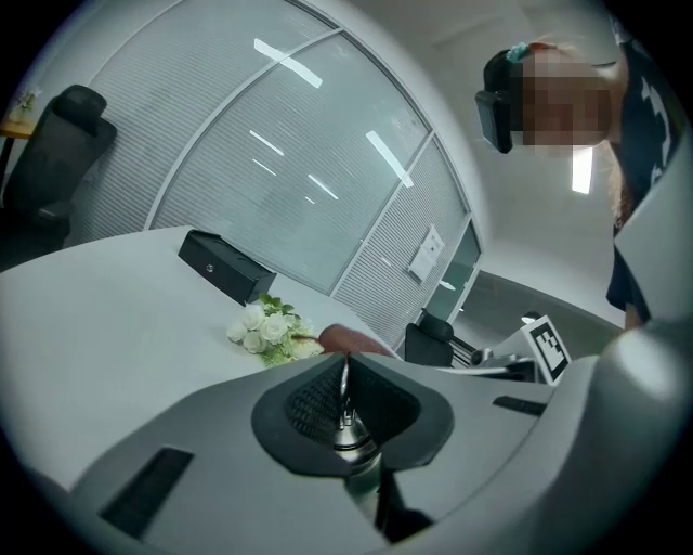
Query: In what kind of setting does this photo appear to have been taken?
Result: An office or meeting room
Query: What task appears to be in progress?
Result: The gripper appears to be holding or handling a bunch of artificial-looking white flowers over a table.
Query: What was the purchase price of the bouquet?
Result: The purchase price cannot be determined from the photo.
Query: Say which is nearer to the lens: pixel <238, 154> or pixel <470, 259>.
Result: pixel <238, 154>
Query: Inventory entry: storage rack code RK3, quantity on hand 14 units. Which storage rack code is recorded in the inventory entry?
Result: RK3
Query: Please identify which of the black box at <224, 267> and pixel <484, 237> is nearest the camera.
Result: the black box at <224, 267>
